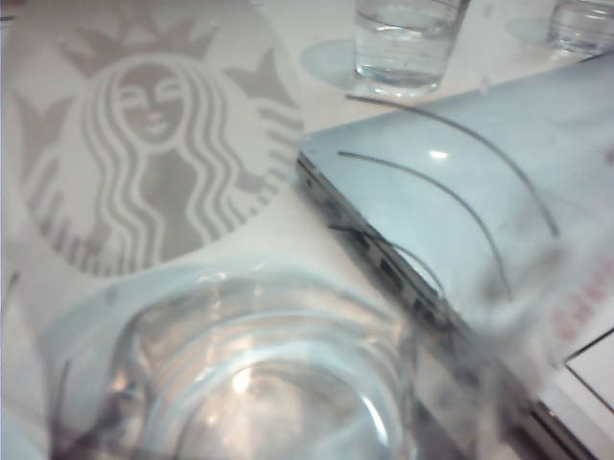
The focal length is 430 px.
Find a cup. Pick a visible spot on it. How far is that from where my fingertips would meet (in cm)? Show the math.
Where the fingertips would meet: at (272, 405), depth ~ 9.5 cm
Cup: at (406, 37), depth ~ 26.3 cm
Forward = object depth - fingertip depth = 26.3 - 9.5 = 16.8 cm
Right of the fingertips ~ 6.4 cm
Down from the fingertips ~ -15.4 cm
Distance = sqrt(forward**2 + right**2 + down**2) = sqrt(16.8**2 + 6.4**2 + (-15.4)**2) = 23.7 cm
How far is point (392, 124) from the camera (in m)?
0.22
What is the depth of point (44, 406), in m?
0.12
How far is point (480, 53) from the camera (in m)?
0.38
